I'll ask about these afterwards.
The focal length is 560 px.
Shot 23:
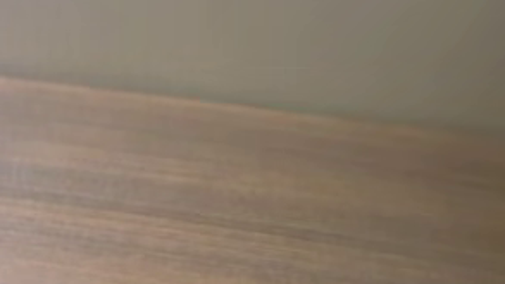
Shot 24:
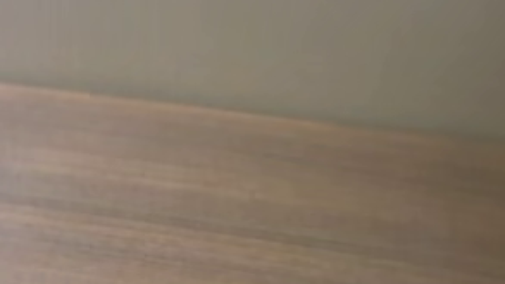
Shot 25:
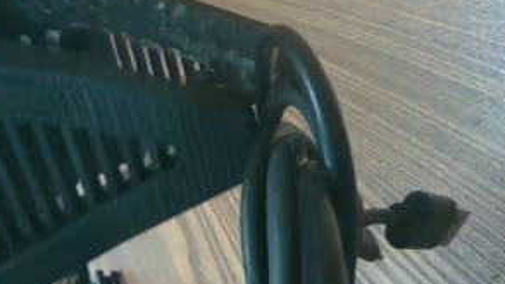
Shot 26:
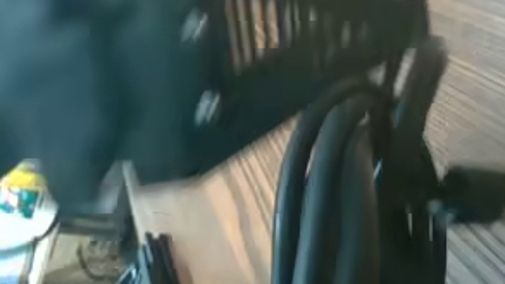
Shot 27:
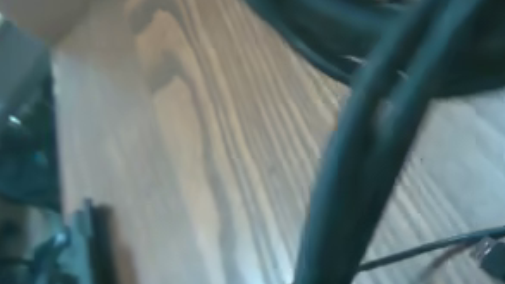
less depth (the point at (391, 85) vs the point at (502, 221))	The point at (391, 85).
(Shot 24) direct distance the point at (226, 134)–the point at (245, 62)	9.6 centimeters.
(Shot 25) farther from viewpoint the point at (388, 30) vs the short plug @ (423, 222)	The point at (388, 30).
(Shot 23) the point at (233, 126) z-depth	59.1 centimeters.
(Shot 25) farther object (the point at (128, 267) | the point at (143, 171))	The point at (128, 267).
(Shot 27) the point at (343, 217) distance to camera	7.1 centimeters.
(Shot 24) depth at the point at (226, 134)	58.4 centimeters.
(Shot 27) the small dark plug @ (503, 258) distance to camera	22.3 centimeters.
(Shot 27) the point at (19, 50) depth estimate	211.5 centimeters.
